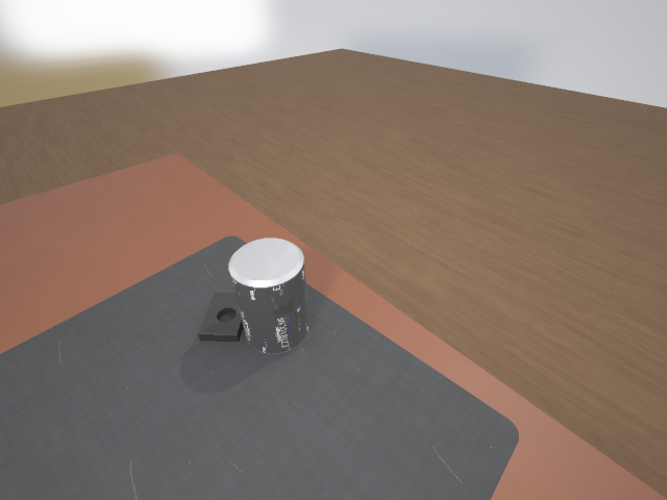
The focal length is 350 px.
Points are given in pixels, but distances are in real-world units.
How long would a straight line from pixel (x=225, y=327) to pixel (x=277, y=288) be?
Approx. 11.8 centimeters

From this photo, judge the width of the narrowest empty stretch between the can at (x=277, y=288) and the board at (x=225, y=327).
Approx. 0.4 centimeters

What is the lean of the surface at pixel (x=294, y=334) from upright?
Approx. 0 deg

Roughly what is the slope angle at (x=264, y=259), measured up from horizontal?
Approx. 0 deg

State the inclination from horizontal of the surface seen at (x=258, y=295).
Approx. 90 deg

